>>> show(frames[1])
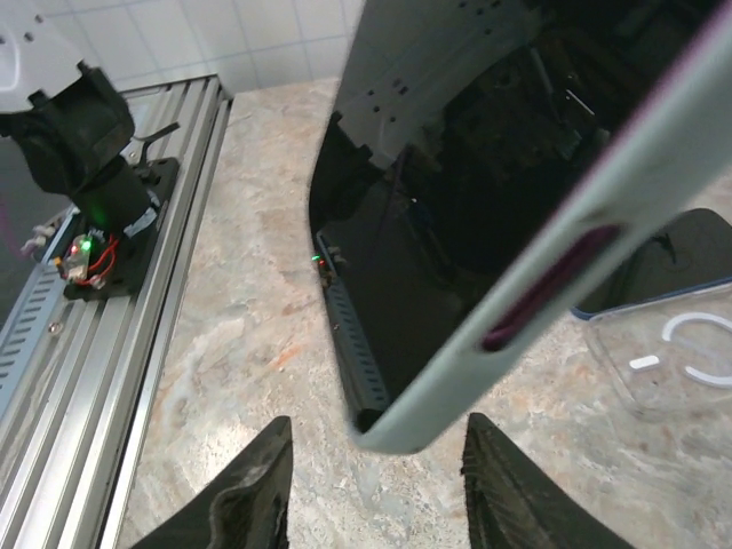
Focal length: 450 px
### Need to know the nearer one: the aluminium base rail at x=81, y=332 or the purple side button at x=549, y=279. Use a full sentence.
In this photo, of the aluminium base rail at x=81, y=332 and the purple side button at x=549, y=279, the one closer to the camera is the purple side button.

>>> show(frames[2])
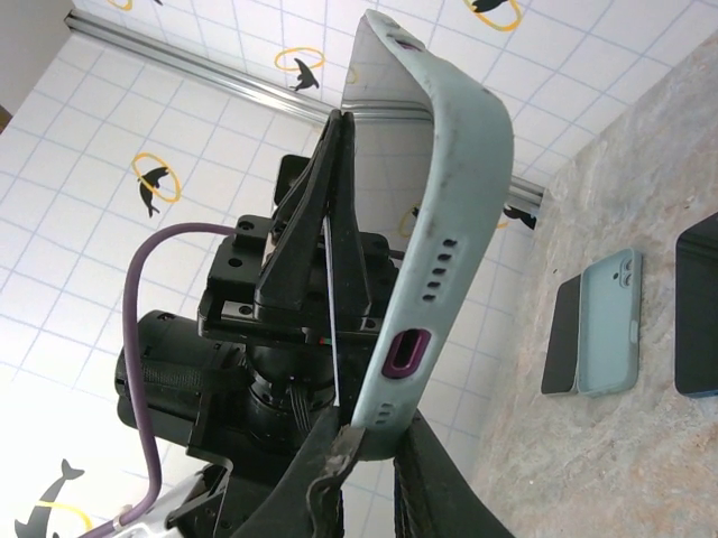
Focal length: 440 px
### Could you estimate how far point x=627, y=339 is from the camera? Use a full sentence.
Point x=627, y=339 is at a depth of 40.6 centimeters.

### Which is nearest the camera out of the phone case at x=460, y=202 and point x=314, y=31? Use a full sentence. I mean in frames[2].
Checking the phone case at x=460, y=202 against point x=314, y=31, the one with less depth is the phone case at x=460, y=202.

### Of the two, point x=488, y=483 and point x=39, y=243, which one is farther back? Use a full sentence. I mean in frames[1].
Given point x=488, y=483 and point x=39, y=243, the farther one from the lens is point x=39, y=243.

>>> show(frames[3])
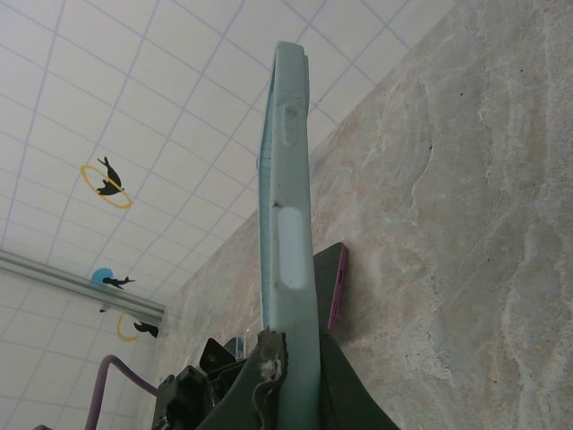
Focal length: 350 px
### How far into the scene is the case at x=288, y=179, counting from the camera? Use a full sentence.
The z-distance from the camera to the case at x=288, y=179 is 9.2 centimeters.

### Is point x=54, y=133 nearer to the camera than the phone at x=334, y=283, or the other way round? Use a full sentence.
Comparing the phone at x=334, y=283 and point x=54, y=133, the smaller distance from the camera belongs to the phone at x=334, y=283.

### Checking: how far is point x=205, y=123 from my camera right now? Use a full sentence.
The estimated depth of point x=205, y=123 from the camera is 53.4 centimeters.

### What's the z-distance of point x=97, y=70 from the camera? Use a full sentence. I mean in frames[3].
The distance from the camera to point x=97, y=70 is 47.9 centimeters.

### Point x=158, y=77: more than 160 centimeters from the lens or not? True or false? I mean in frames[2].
false

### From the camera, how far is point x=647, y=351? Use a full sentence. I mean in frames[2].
Point x=647, y=351 lies at roughly 38.3 centimeters from the camera.

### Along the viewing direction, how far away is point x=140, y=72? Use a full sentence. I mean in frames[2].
The estimated depth of point x=140, y=72 from the camera is 82.7 centimeters.

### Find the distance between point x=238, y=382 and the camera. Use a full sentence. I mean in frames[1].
As far as I can tell, point x=238, y=382 is 32.4 centimeters from the camera.

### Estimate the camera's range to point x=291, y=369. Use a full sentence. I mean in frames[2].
Measured from the camera, point x=291, y=369 is 21.8 centimeters away.

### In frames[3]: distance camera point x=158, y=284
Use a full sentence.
As far as I can tell, point x=158, y=284 is 84.3 centimeters from the camera.

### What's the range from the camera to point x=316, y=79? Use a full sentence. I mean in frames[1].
Point x=316, y=79 lies at roughly 61.9 centimeters from the camera.

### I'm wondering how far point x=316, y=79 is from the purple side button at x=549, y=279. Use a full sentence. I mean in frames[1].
A straight line from the purple side button at x=549, y=279 to point x=316, y=79 would be 64.3 centimeters long.

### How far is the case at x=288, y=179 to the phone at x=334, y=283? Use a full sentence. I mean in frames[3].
The case at x=288, y=179 and the phone at x=334, y=283 are 25.1 centimeters apart.

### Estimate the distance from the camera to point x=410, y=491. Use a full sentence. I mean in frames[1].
Along the camera's viewing axis, point x=410, y=491 is 26.2 centimeters out.

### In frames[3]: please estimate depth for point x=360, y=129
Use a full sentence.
Looking through the camera, point x=360, y=129 is about 44.8 centimeters away.

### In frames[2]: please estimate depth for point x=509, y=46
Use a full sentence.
In camera coordinates, point x=509, y=46 has a depth of 58.6 centimeters.

